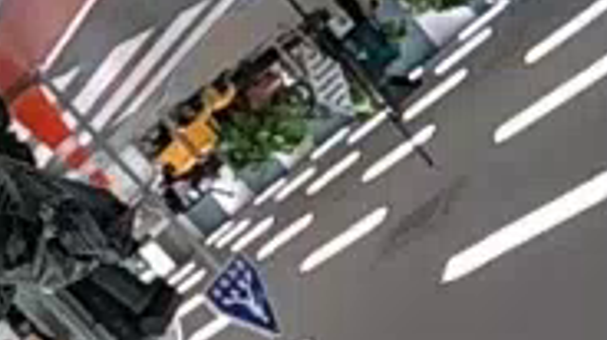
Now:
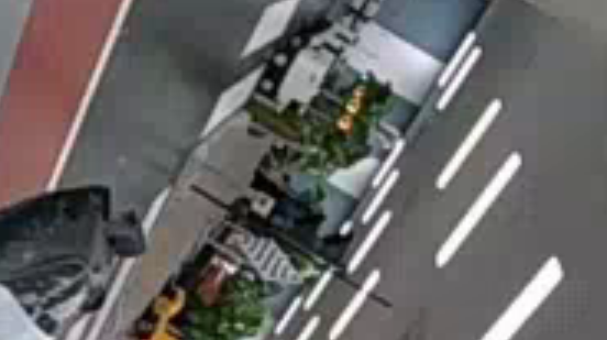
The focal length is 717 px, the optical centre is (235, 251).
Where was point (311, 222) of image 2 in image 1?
[383, 57]
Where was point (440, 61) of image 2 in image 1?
out of view
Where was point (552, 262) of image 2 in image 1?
out of view
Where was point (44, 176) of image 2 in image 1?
out of view
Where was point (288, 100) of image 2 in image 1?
out of view
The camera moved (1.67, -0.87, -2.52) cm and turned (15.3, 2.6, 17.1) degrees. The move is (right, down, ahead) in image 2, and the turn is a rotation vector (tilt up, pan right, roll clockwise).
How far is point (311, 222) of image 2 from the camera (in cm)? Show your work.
Same point in image 1: (383, 57)
Lens distortion: small
Without the rotation = (383, 57) rotated by (-15.3, -2.6, -17.1) degrees = (312, 223)
Shift in x = 312 - 311 = 1 px, too small to triangulate
Depth ≈ 1150.5 cm
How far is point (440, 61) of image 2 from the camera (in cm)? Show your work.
Same point in image 1: out of view, so can't triangulate
Depth ≈ 1291.4 cm
